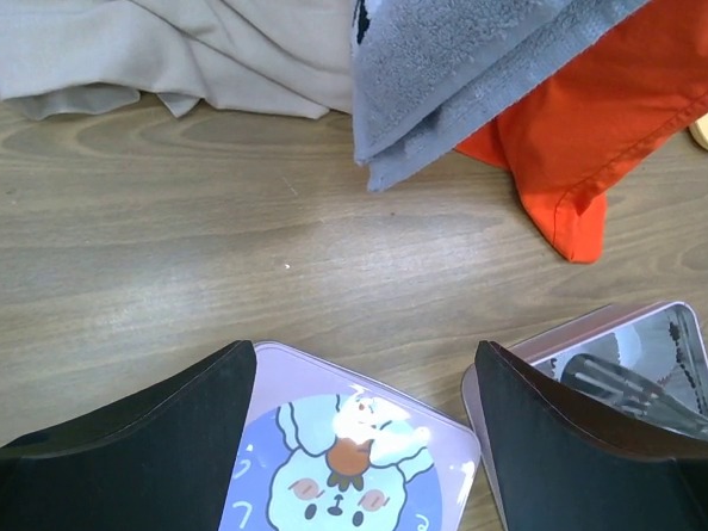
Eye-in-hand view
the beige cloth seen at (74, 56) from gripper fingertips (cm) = 23.2
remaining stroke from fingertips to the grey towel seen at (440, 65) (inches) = 3.0
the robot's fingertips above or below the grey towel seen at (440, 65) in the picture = below
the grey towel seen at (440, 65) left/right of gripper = right
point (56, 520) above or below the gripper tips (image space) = below
